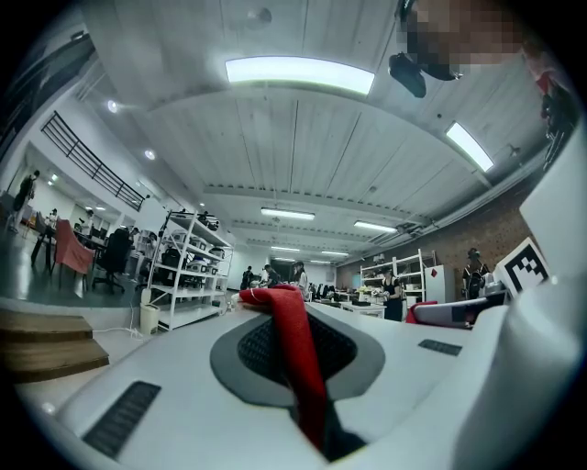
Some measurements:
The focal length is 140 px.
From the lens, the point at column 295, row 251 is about 219.1 in away.
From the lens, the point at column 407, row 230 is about 131.6 in away.
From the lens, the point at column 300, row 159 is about 80.9 in away.
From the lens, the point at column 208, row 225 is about 259.6 in away.
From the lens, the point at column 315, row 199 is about 113.0 in away.
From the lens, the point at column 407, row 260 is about 123.4 in away.
